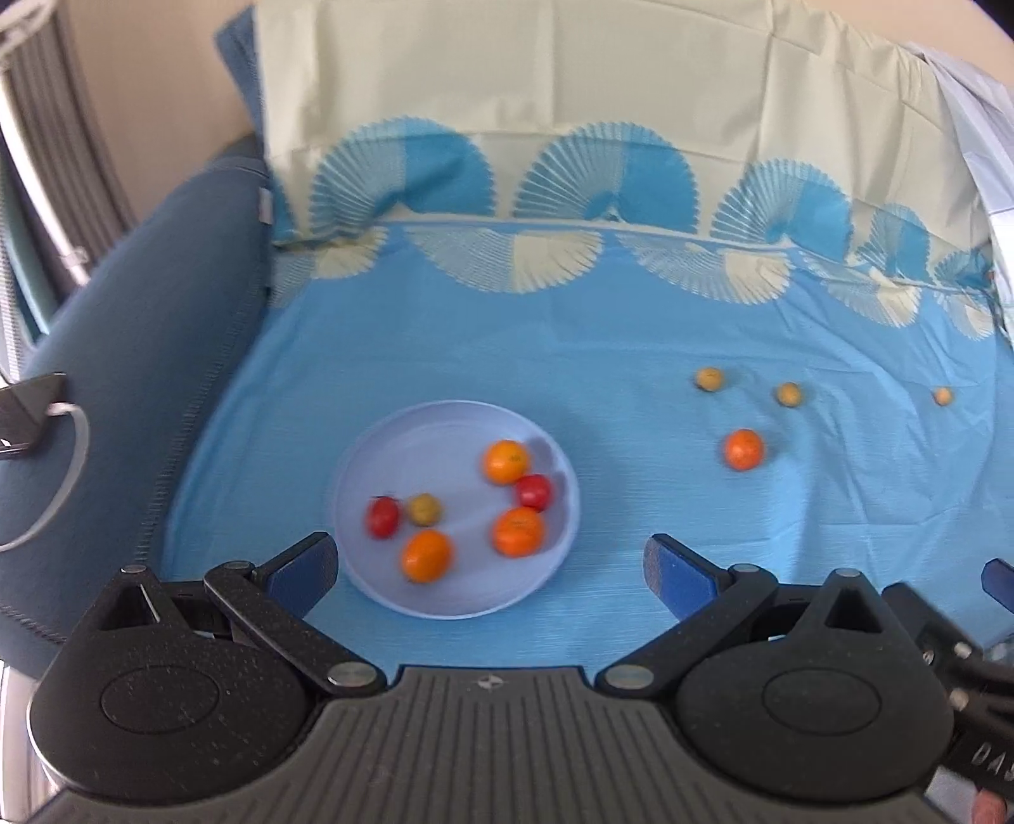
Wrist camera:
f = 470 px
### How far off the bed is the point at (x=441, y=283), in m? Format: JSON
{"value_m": 0.00}

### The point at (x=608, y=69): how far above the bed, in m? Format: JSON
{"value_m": 0.23}

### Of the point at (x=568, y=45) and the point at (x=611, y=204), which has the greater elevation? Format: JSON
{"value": "point at (x=568, y=45)"}

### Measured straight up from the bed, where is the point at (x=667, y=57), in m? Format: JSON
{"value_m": 0.26}

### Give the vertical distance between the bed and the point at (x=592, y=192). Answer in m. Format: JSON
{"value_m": 0.06}

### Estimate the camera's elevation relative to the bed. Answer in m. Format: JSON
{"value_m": 0.35}

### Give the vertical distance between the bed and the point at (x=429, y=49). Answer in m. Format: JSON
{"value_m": 0.26}

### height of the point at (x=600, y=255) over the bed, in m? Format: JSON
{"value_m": 0.00}

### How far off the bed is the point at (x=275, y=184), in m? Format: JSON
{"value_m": 0.11}

